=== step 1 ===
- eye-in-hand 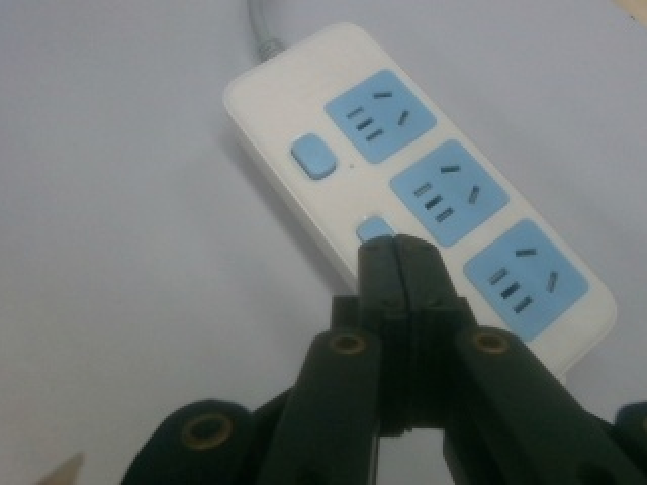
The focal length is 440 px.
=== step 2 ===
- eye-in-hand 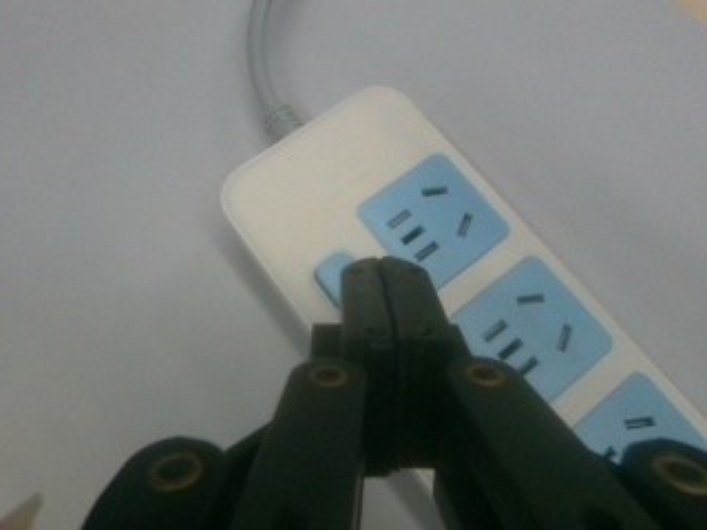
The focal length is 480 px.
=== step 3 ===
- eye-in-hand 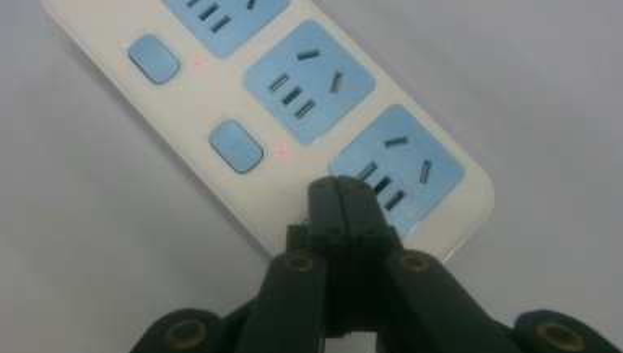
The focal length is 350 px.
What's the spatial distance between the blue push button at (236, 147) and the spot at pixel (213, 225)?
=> about 1.6 inches
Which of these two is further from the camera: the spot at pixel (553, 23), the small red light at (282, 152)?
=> the spot at pixel (553, 23)
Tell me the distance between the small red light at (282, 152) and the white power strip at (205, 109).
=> about 1.2 inches
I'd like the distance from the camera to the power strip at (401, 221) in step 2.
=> about 5.7 inches
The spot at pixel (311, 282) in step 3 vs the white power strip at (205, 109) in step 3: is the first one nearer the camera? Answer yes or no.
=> yes
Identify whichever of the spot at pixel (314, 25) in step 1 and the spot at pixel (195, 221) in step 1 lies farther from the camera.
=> the spot at pixel (314, 25) in step 1
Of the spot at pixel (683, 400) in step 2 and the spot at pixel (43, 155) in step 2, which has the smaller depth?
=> the spot at pixel (683, 400) in step 2
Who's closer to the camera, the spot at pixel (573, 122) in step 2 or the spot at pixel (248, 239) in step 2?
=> the spot at pixel (248, 239) in step 2
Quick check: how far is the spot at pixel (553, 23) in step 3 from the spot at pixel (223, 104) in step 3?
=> about 6.1 inches
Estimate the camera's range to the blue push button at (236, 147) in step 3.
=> about 4.6 inches
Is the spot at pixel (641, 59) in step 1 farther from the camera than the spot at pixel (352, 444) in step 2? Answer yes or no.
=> yes
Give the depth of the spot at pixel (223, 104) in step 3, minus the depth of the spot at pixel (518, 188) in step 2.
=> -2.5 inches
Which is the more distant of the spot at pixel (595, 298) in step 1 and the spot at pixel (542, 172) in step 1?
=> the spot at pixel (542, 172) in step 1
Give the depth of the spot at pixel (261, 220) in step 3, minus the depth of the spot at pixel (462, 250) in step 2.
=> -1.1 inches
